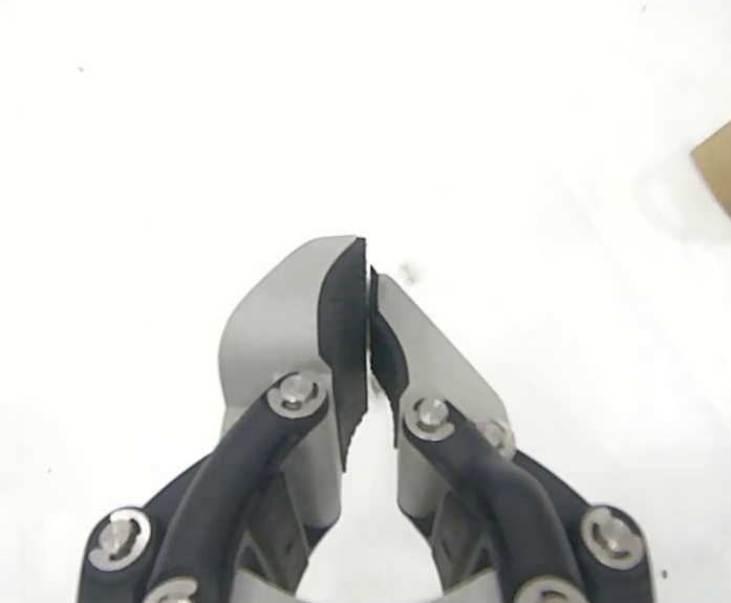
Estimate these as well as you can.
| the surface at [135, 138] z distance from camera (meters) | 0.231 |
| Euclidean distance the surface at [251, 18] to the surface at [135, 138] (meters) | 0.080 |
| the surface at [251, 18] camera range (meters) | 0.237 |
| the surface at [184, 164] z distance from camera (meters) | 0.227 |
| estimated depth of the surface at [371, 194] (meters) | 0.217 |
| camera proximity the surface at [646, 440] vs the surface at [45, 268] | surface at [646, 440] |
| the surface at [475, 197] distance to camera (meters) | 0.214 |
